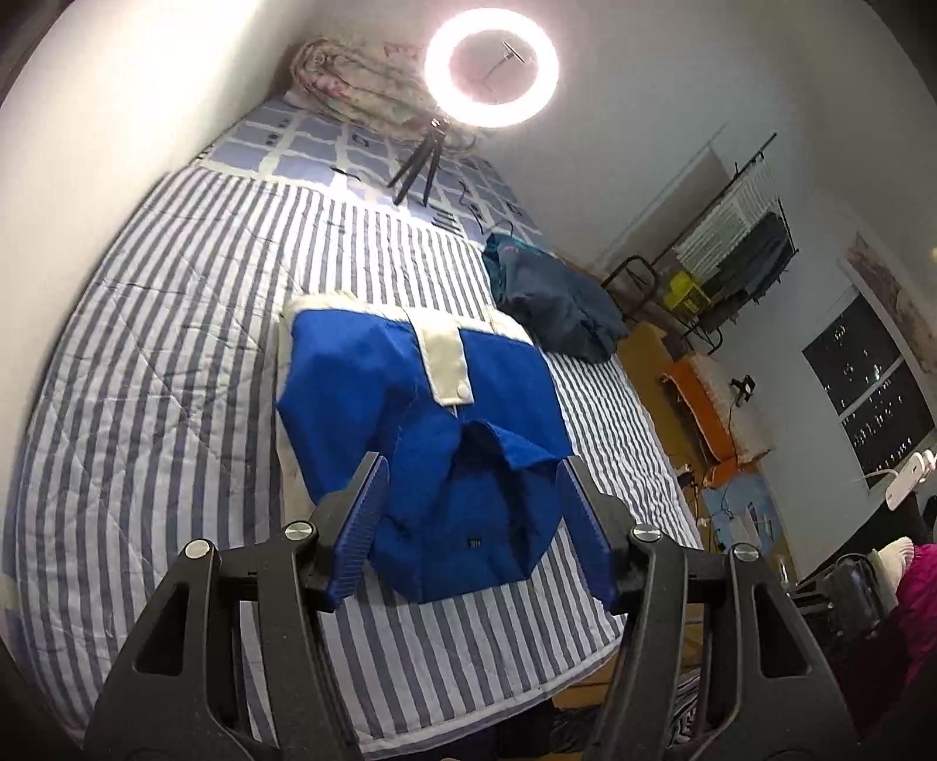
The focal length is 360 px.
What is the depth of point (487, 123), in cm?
60.7
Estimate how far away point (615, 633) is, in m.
0.34
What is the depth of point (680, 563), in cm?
6.1
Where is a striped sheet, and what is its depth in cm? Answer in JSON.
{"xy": [174, 479], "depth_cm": 20.7}
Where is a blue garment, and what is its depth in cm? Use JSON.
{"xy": [557, 302], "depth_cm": 64.2}
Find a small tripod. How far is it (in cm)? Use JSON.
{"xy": [431, 146], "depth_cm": 64.3}
